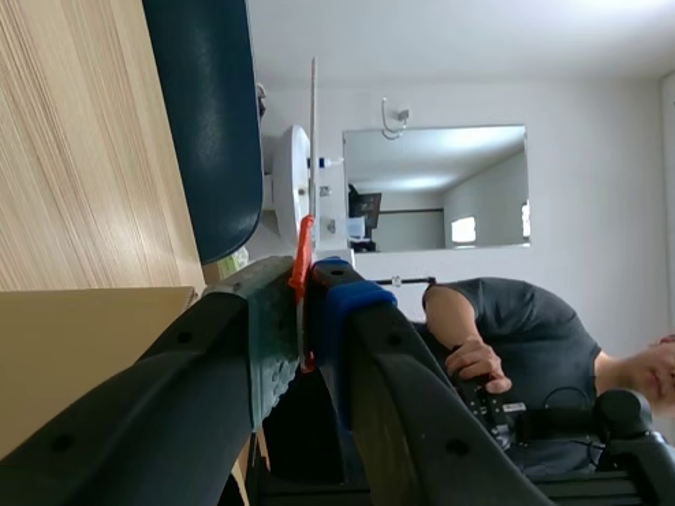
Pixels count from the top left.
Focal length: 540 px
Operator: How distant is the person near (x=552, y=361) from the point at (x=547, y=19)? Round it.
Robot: 1.5 meters
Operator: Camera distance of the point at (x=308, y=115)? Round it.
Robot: 2.8 meters
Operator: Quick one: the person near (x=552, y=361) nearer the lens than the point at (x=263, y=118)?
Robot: yes
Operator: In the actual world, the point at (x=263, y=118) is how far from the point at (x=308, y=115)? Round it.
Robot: 0.2 meters
